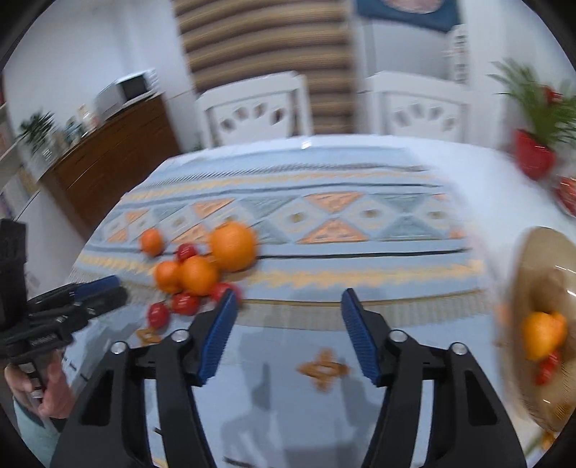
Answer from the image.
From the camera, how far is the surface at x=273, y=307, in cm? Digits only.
22
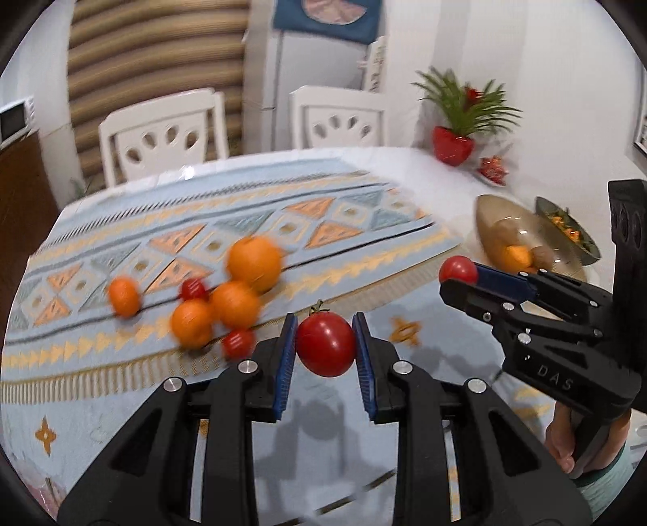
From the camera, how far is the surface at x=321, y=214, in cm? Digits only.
36
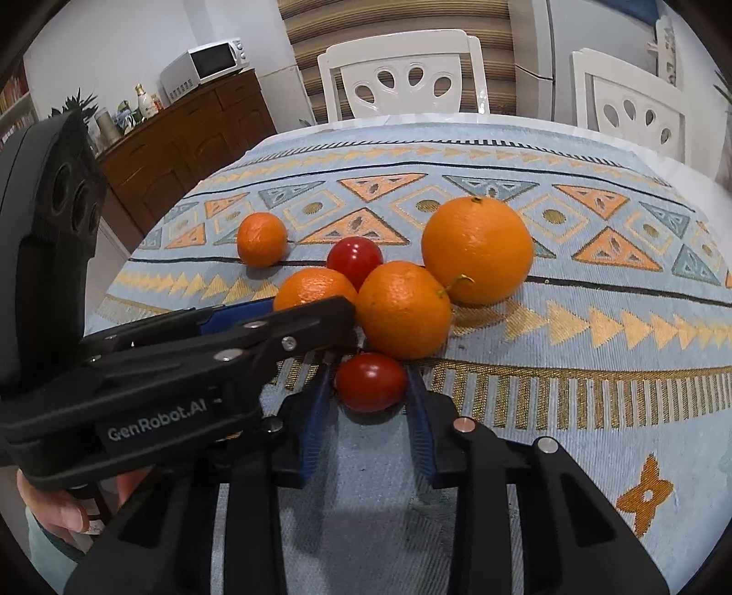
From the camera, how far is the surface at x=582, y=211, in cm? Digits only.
17
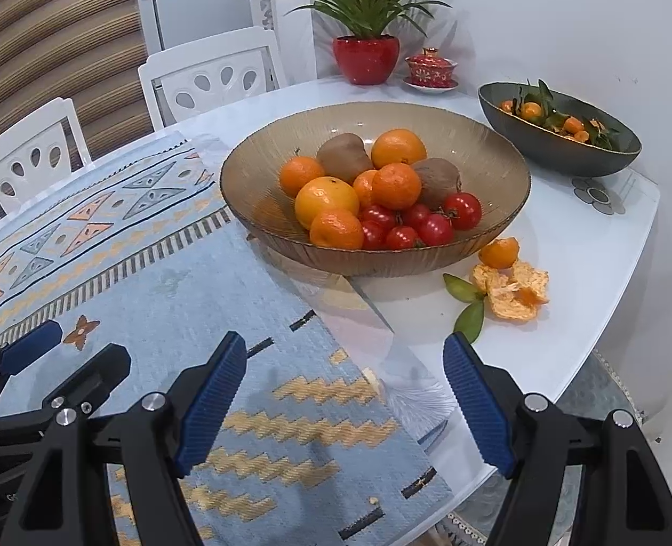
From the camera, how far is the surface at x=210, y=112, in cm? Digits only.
62
